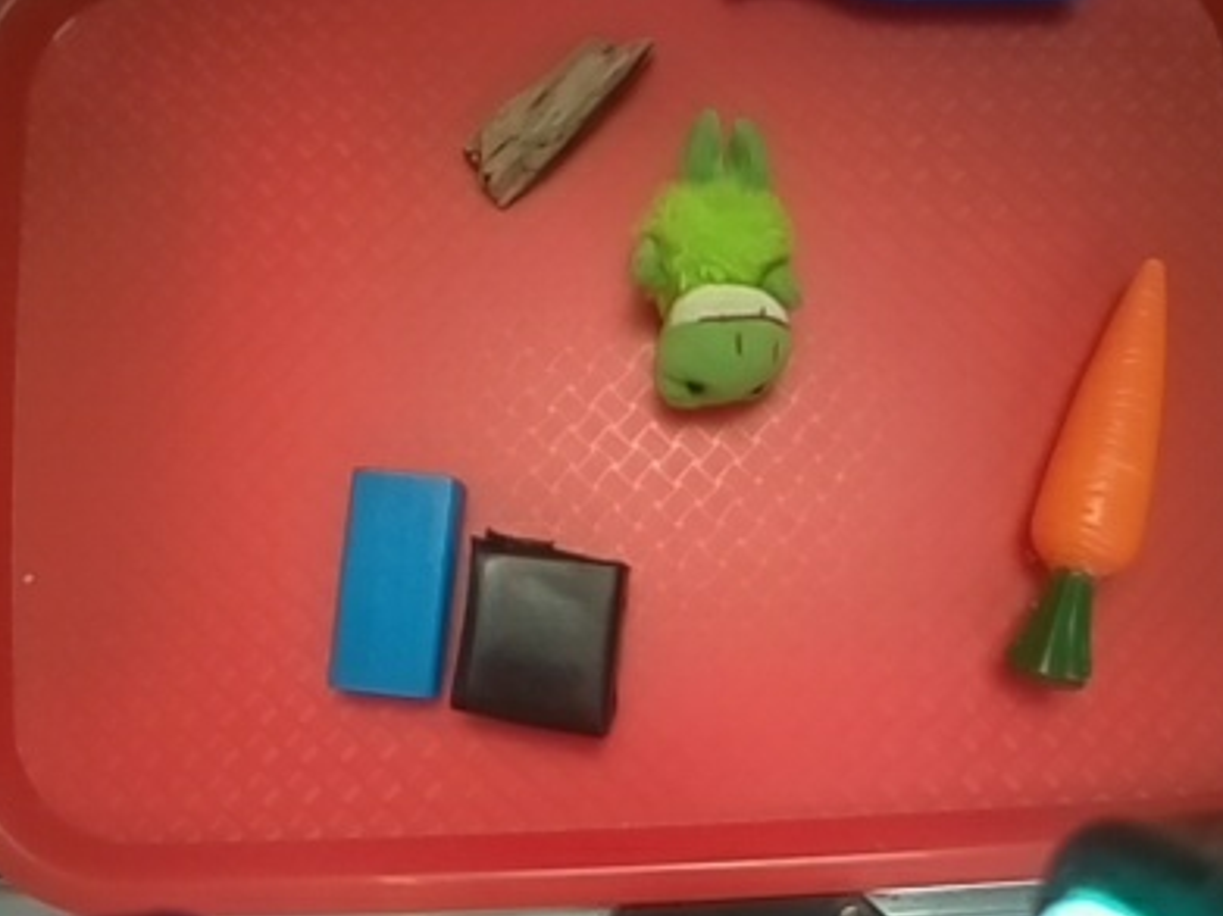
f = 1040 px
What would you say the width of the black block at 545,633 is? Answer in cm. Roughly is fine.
4 centimetres
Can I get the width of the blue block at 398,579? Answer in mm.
30 millimetres
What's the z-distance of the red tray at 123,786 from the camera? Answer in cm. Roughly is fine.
29 centimetres
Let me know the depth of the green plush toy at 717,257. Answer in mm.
273 millimetres
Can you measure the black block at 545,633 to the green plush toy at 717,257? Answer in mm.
111 millimetres
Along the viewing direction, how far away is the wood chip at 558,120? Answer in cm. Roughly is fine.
29 centimetres
